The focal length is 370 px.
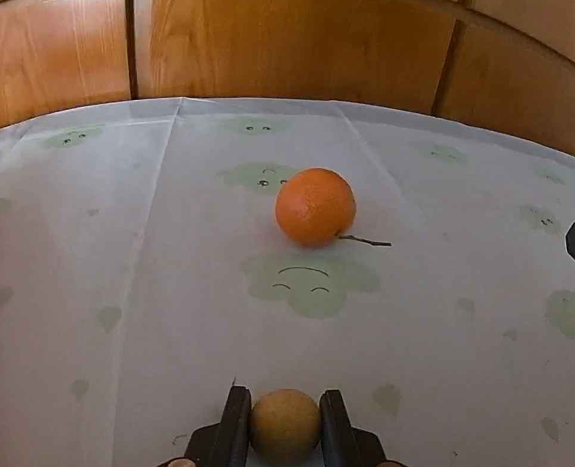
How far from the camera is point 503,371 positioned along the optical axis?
138 millimetres

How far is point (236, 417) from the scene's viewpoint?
0.089 meters

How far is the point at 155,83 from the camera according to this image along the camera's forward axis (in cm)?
38.0

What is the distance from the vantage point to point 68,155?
0.821ft

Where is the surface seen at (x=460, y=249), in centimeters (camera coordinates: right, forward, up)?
(10.7, 20.9, -0.6)

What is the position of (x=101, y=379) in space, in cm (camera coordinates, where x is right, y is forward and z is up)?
(-6.9, 11.3, -5.1)

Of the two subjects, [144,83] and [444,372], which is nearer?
[444,372]

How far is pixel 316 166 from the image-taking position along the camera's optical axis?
0.869 feet

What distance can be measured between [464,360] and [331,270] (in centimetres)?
7.8

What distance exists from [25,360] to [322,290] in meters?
0.135

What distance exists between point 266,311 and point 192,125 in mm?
213

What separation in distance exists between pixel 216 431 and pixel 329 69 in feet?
1.349

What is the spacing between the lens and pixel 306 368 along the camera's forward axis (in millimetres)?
131

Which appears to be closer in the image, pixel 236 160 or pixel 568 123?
pixel 236 160

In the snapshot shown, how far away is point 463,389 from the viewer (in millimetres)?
129

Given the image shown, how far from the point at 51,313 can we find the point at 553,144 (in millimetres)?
705

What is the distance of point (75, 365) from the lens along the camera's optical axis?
11.6 cm

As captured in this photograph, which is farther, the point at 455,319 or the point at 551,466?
the point at 455,319

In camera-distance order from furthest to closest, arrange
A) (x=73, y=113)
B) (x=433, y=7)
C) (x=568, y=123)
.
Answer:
(x=568, y=123)
(x=433, y=7)
(x=73, y=113)

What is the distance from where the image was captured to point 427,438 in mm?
111

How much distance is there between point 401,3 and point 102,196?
1.270ft

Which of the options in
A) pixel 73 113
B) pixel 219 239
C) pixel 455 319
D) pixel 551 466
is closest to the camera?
pixel 551 466

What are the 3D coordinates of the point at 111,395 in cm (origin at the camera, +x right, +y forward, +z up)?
(-6.3, 10.9, -5.5)
